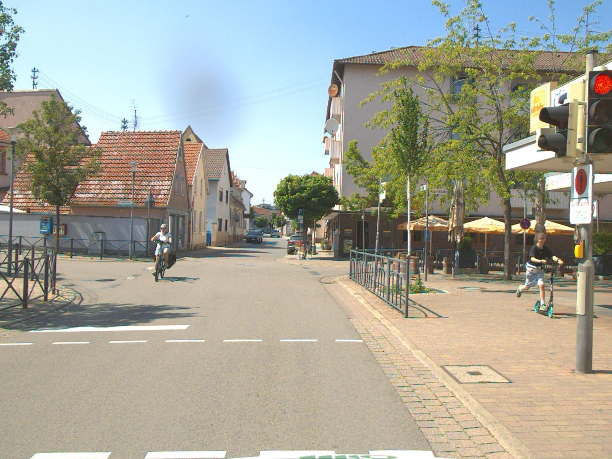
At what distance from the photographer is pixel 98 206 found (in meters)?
38.1

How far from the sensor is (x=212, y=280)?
19.8 metres

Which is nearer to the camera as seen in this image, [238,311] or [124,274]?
[238,311]

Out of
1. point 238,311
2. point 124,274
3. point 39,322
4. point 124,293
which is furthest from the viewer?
point 124,274

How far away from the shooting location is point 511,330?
9027 millimetres

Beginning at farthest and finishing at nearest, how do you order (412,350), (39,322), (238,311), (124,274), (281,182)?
(281,182)
(124,274)
(238,311)
(39,322)
(412,350)

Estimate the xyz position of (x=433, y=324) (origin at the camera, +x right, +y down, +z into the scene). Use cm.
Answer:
(202, 143, 975)

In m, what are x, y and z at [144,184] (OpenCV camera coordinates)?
(-10.13, -2.68, 38.79)

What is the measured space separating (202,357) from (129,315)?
4.52 meters

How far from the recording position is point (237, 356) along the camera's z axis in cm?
729

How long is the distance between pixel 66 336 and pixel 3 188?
142ft

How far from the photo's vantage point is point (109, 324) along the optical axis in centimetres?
1027

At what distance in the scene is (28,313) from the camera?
37.0 feet

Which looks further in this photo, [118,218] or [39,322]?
[118,218]

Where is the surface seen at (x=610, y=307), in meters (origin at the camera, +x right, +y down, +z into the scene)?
(5.88, 1.44, 11.86)

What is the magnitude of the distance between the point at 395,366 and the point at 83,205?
115ft

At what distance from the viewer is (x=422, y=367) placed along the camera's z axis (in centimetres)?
671

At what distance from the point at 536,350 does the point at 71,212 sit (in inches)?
1417

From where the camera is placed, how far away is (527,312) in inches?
434

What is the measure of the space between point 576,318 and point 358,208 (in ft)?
85.1

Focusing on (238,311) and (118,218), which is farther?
(118,218)

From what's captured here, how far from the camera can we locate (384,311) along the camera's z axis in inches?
451

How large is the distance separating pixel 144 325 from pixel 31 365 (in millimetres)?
3186
